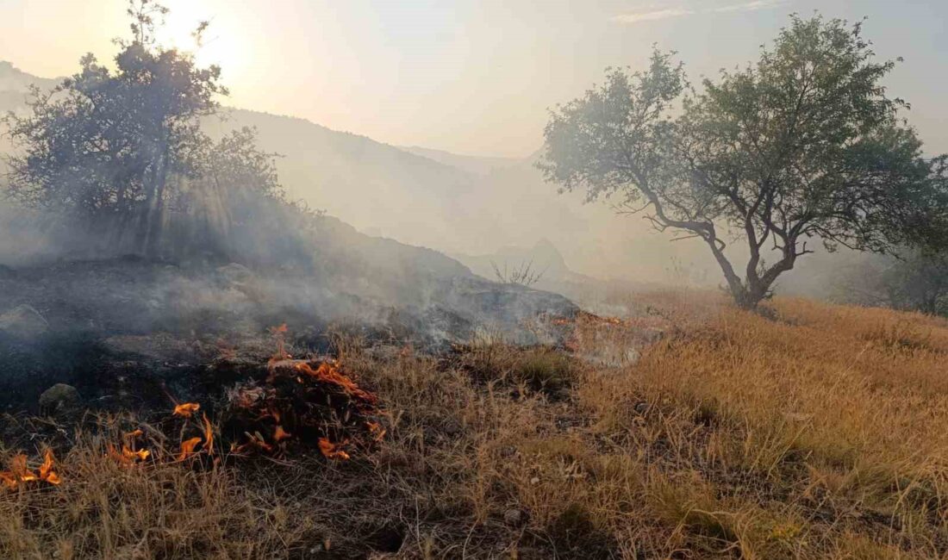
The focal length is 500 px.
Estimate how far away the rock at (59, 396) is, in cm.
365.6
